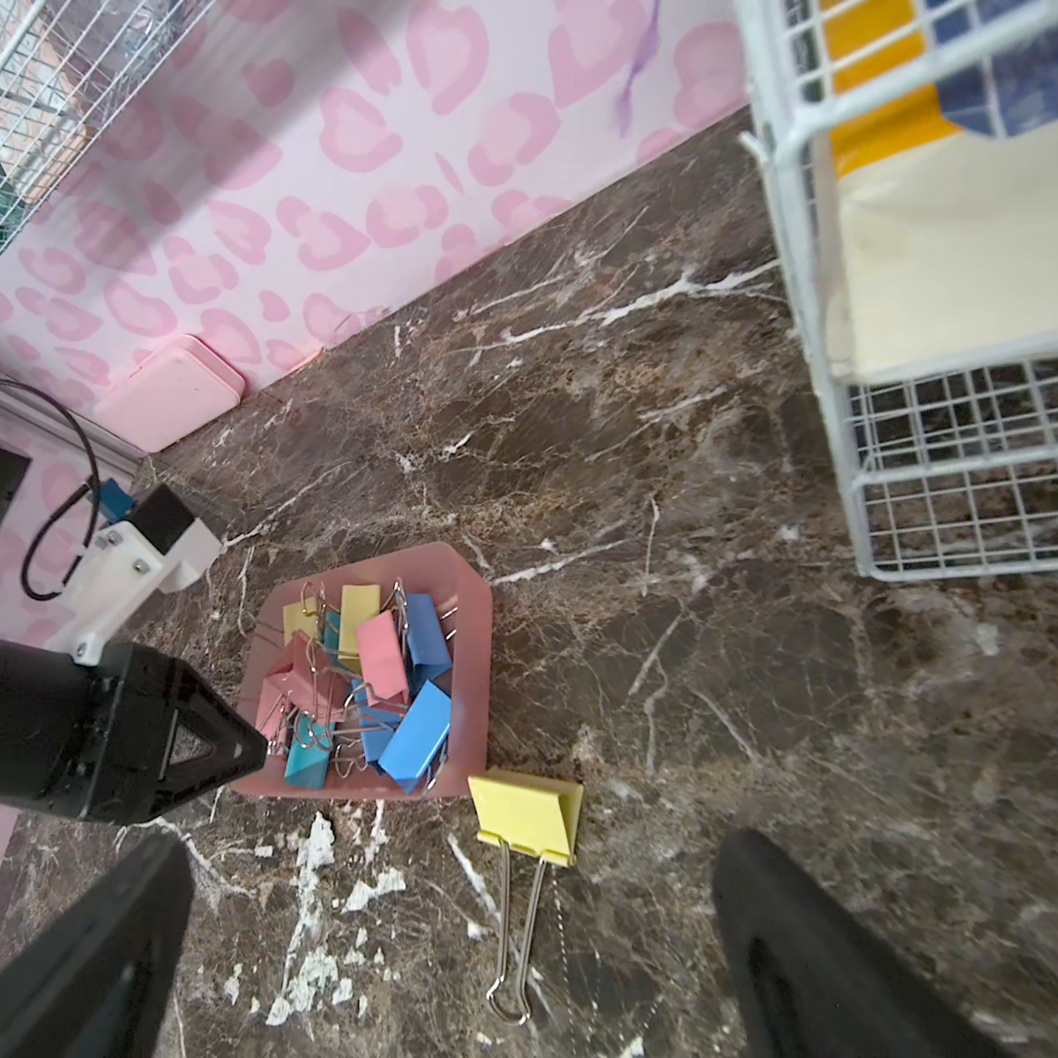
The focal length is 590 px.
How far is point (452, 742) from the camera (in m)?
0.293
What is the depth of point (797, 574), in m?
0.263
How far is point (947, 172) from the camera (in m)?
0.106
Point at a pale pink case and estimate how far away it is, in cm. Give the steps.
Pixel: (182, 387)
Opposite edges: (141, 366), (194, 430)
Size in pixels = sqrt((194 - 141)^2 + (430 - 366)^2) = 83 px
Actual size: about 9.2 cm
Distance from the camera = focal length * actual size / size in pixels = 590 * 9.2 / 83 = 65.4 cm
